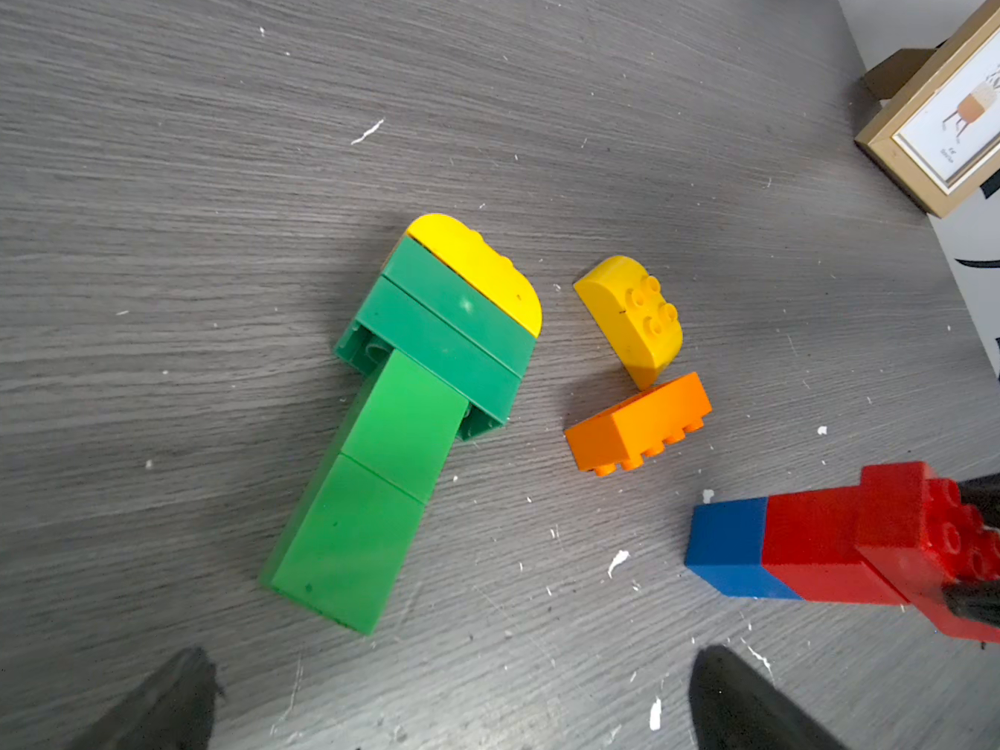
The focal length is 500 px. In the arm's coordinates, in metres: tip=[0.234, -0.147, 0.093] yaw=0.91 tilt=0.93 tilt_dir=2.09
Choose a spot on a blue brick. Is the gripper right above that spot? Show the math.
Blue brick: at (725, 536)
Spot straight below the gripper: (331, 647)
Error right in the picture ≈ 0.175 m
Error up in the picture ≈ 0.039 m
Picture right, in the arm's axes = (cos(yaw), sin(yaw)) = (cos(0.91), sin(0.91)) = (0.614, 0.790)
Picture up, in the arm's axes = (-sin(yaw), cos(yaw)) = (-0.790, 0.614)
Move = error right × picture right + error up × picture up = 0.175 × (0.614, 0.790) + 0.039 × (-0.790, 0.614) = (0.077, 0.162) m
Goal = tip + move = (0.234, -0.147) + (0.077, 0.162) = (0.311, 0.015) m
Distance to move = √(0.077² + 0.162²) = 0.179 m
Lined up (within 0.02 m)? 0.179 ≥ 0.02, so no
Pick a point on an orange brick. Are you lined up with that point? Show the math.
Orange brick: at (626, 434)
Spot straight below the gripper: (331, 647)
Error right in the picture ≈ 0.106 m
Error up in the picture ≈ 0.072 m
Picture right, in the arm's axes = (cos(yaw), sin(yaw)) = (cos(0.91), sin(0.91)) = (0.614, 0.790)
Picture up, in the arm's axes = (-sin(yaw), cos(yaw)) = (-0.790, 0.614)
Move = error right × picture right + error up × picture up = 0.106 × (0.614, 0.790) + 0.072 × (-0.790, 0.614) = (0.008, 0.128) m
Goal = tip + move = (0.234, -0.147) + (0.008, 0.128) = (0.242, -0.019) m
Distance to move = √(0.008² + 0.128²) = 0.128 m
Lined up (within 0.02 m)? 0.128 ≥ 0.02, so no
